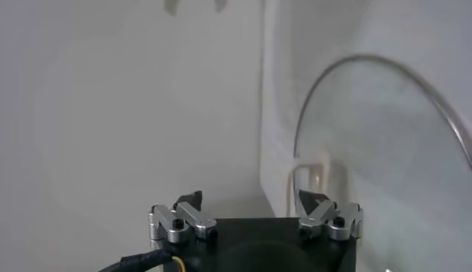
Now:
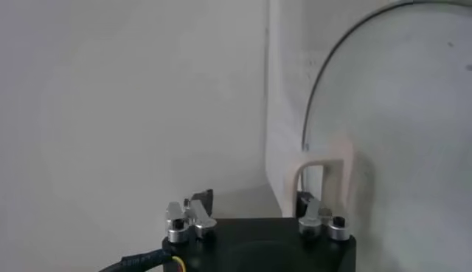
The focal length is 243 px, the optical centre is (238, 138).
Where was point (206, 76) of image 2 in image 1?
[210, 94]
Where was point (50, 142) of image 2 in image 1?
[67, 148]
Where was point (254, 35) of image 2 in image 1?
[252, 62]
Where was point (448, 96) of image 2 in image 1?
[380, 122]
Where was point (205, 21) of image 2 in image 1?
[211, 48]
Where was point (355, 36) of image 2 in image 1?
[330, 76]
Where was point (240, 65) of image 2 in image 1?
[239, 86]
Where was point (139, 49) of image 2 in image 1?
[153, 70]
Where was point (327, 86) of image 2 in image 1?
[311, 109]
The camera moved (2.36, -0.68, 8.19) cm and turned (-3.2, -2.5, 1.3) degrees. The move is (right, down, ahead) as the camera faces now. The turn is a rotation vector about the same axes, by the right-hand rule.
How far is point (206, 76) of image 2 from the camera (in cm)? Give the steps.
Match in image 1: (210, 94)
Lens distortion: small
With the camera's turn undone = (210, 94) rotated by (3.2, 2.5, -1.3) degrees = (219, 81)
Disparity in x = 219 - 206 = 13 px
Pixels from centre = 219 - 238 = -19 px
Depth = (focal length * move right - pixels from centre * move ahead) / disparity = (243 * 2.36 - (-19) * 8.19) / 13 = (573.48 - (-155.61)) / 13 = 729.09 / 13 = 56.1 cm
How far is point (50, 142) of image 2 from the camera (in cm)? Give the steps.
Match in image 1: (67, 148)
Lens distortion: small
With the camera's turn undone = (67, 148) rotated by (3.2, 2.5, -1.3) degrees = (83, 138)
Disparity in x = 83 - 50 = 33 px
Pixels from centre = 83 - 238 = -155 px
Depth = (focal length * move right - pixels from centre * move ahead) / disparity = (243 * 2.36 - (-155) * 8.19) / 33 = (573.48 - (-1269.45)) / 33 = 1842.93 / 33 = 55.8 cm
